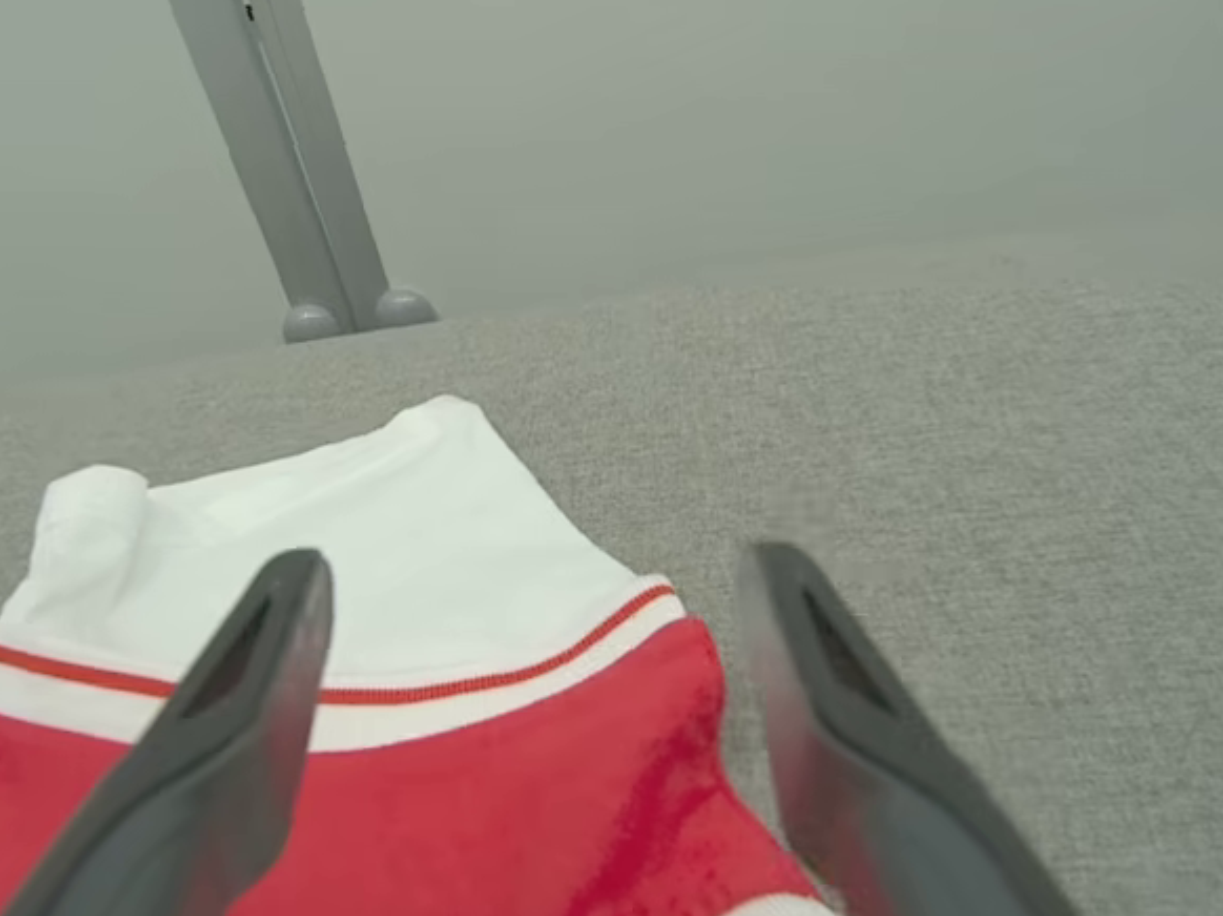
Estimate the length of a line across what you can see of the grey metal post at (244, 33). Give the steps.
Physical span ≈ 7.5 cm
Opposite edges: (188, 54), (305, 12)
Span in pixels = √((305 - 188)² + (54 - 12)²) = 124 px
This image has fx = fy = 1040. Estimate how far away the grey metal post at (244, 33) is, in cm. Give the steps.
Depth = focal length × physical span / span in pixels = 1040 × 7.5 / 124 = 62.9 cm
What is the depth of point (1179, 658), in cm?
18.3
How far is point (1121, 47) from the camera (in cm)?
54.3
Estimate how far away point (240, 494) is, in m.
0.279
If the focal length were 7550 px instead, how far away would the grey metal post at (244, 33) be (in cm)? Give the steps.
Depth = focal length × physical span / span in pixels = 7550 × 7.5 / 124 = 456.7 cm
